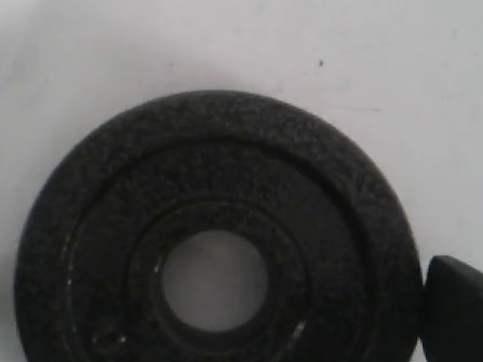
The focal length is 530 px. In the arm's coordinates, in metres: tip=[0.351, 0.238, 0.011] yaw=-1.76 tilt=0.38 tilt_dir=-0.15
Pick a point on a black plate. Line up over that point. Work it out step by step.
Black plate: pixel (219, 155)
Spot straight below the gripper: (193, 290)
Error right in the picture ≈ 0.006 m
Error up in the picture ≈ 0.033 m
Picture right, in the arm's axes = (cos(yaw), sin(yaw)) = (cos(-1.76), sin(-1.76)) = (-0.188, -0.982)
Picture up, in the arm's axes = (-sin(yaw), cos(yaw)) = (0.982, -0.188)
Move = error right × picture right + error up × picture up = 0.006 × (-0.188, -0.982) + 0.033 × (0.982, -0.188) = (0.031, -0.012) m
Goal = tip + move = (0.351, 0.238) + (0.031, -0.012) = (0.382, 0.226) m
Length of the move = √(0.031² + (-0.012)²) = 0.033 m
Lined up to begin with (within 0.02 m)? 0.033 ≥ 0.02, so no
